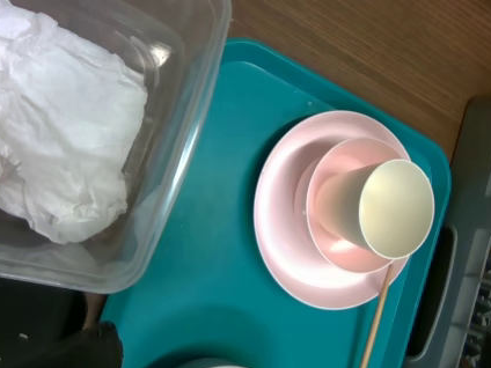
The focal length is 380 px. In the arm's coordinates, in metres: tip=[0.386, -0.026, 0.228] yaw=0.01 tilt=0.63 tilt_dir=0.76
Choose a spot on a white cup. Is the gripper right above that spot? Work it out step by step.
White cup: at (376, 198)
Where the gripper would land: (163, 240)
Offset right in the image ≈ 0.138 m
Offset up in the image ≈ 0.035 m
Image right, in the arm's axes = (cos(yaw), sin(yaw)) = (cos(0.01), sin(0.01)) = (1.000, 0.010)
Image up, in the arm's axes = (-sin(yaw), cos(yaw)) = (-0.010, 1.000)
Move = offset right × image right + offset up × image up = 0.138 × (1.000, 0.010) + 0.035 × (-0.010, 1.000) = (0.138, 0.036) m
Goal = tip + move = (0.386, -0.026) + (0.138, 0.036) = (0.524, 0.010) m
Length of the move = √(0.138² + 0.036²) = 0.143 m
Lined up (within 0.02 m)? 0.143 ≥ 0.02, so no
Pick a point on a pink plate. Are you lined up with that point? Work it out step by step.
Pink plate: at (330, 288)
Where the gripper would land: (163, 240)
Offset right in the image ≈ 0.152 m
Offset up in the image ≈ -0.055 m
Image right, in the arm's axes = (cos(yaw), sin(yaw)) = (cos(0.01), sin(0.01)) = (1.000, 0.010)
Image up, in the arm's axes = (-sin(yaw), cos(yaw)) = (-0.010, 1.000)
Move = offset right × image right + offset up × image up = 0.152 × (1.000, 0.010) + (-0.055) × (-0.010, 1.000) = (0.153, -0.053) m
Goal = tip + move = (0.386, -0.026) + (0.153, -0.053) = (0.539, -0.079) m
Length of the move = √(0.153² + (-0.053)²) = 0.162 m
Lined up (within 0.02 m)? 0.162 ≥ 0.02, so no
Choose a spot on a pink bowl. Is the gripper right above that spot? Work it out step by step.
Pink bowl: at (356, 154)
Where the gripper would land: (163, 240)
Offset right in the image ≈ 0.156 m
Offset up in the image ≈ 0.072 m
Image right, in the arm's axes = (cos(yaw), sin(yaw)) = (cos(0.01), sin(0.01)) = (1.000, 0.010)
Image up, in the arm's axes = (-sin(yaw), cos(yaw)) = (-0.010, 1.000)
Move = offset right × image right + offset up × image up = 0.156 × (1.000, 0.010) + 0.072 × (-0.010, 1.000) = (0.155, 0.074) m
Goal = tip + move = (0.386, -0.026) + (0.155, 0.074) = (0.541, 0.048) m
Length of the move = √(0.155² + 0.074²) = 0.172 m
Lined up (within 0.02 m)? 0.172 ≥ 0.02, so no
